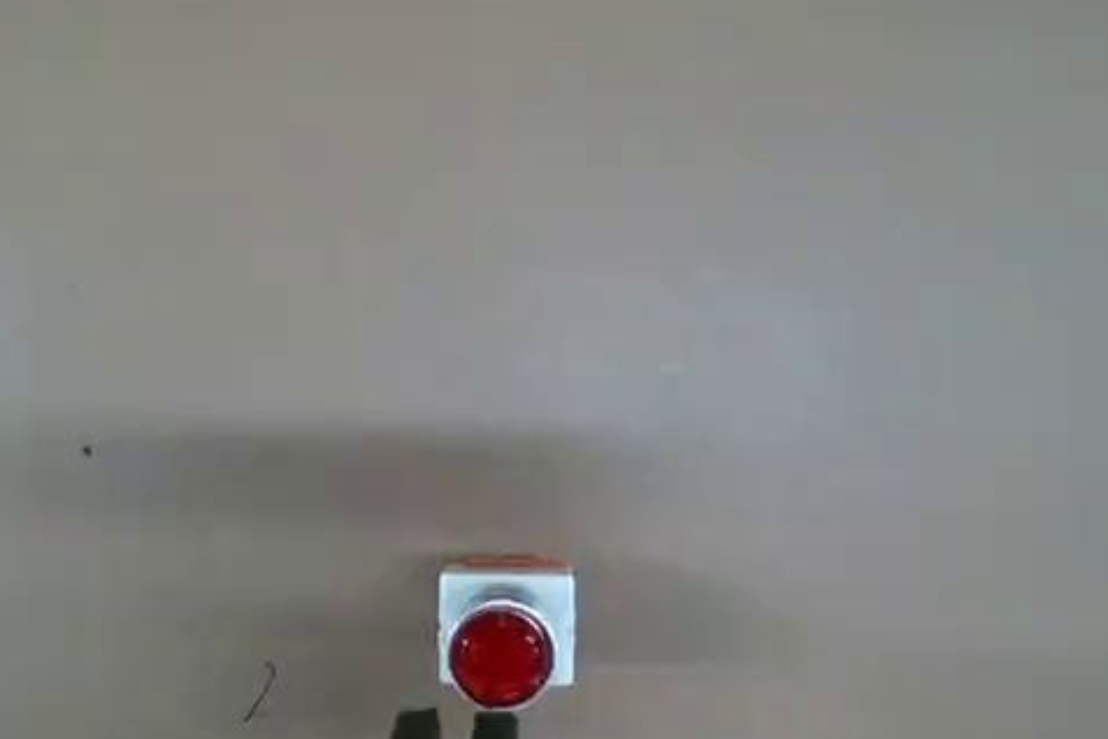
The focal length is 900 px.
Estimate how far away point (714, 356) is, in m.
0.289
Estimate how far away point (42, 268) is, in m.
0.297
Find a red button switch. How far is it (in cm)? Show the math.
Pixel: (502, 647)
Endpoints: (465, 621), (538, 693)
Span in pixels = sqrt((538 - 465)^2 + (693 - 621)^2) = 103 px
Actual span ≈ 2.4 cm
Depth = focal length * actual span / span in pixels = 900 * 2.4 / 103 = 21.0 cm
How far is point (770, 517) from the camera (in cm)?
28.9
